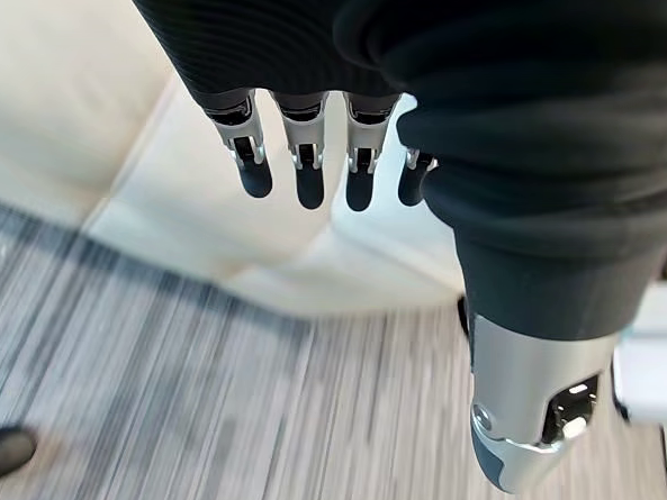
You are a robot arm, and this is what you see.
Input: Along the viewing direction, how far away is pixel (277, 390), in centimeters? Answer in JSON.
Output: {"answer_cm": 74.6}
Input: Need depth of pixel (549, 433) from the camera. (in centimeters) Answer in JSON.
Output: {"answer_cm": 6.3}
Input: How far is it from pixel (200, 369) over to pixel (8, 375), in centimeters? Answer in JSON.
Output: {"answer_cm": 26.7}
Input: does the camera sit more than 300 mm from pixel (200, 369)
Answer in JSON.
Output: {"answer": true}
